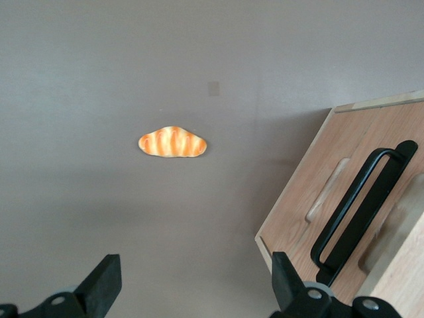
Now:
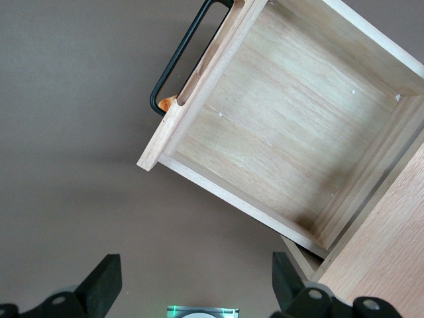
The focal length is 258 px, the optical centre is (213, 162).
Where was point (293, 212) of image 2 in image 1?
hidden
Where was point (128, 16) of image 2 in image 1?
[105, 51]
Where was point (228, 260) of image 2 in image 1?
[226, 308]
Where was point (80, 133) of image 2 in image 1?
[57, 176]
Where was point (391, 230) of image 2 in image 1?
[413, 299]
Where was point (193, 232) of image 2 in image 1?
[185, 278]
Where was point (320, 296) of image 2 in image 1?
on the gripper
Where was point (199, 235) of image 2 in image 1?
[192, 281]
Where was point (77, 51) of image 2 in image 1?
[51, 90]
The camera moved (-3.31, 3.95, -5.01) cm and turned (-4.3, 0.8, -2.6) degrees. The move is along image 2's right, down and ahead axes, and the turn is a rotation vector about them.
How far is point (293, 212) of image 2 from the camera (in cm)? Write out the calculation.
Match in image 1: hidden, so can't triangulate
Estimated depth ≈ 43.2 cm
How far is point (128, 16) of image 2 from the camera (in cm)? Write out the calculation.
Match in image 1: (105, 51)
Lens distortion: small
With the camera's turn undone = (105, 51) rotated by (4.3, -0.8, 2.6) degrees = (102, 21)
Shift in x = 102 - 128 = -26 px
Pixels from centre = 102 - 213 = -111 px
Depth = (focal length · move right - pixels from centre · move ahead) / shift = (258 · (-3.31) - (-111) · (-5.01)) / (-26) = (-853.98 - 556.11) / (-26) = -1410.09 / (-26) = 54.2 cm
